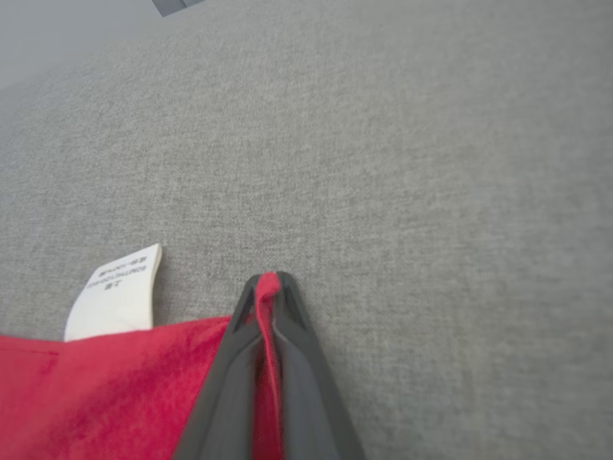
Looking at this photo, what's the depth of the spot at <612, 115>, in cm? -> Roughly 8.4 cm
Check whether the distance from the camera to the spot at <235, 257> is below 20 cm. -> Yes
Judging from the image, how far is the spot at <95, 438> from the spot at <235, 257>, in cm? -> Roughly 6.2 cm
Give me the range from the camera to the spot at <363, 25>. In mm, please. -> Roughly 127 mm
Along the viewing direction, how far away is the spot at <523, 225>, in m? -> Roughly 0.077 m
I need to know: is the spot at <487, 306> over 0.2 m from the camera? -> No
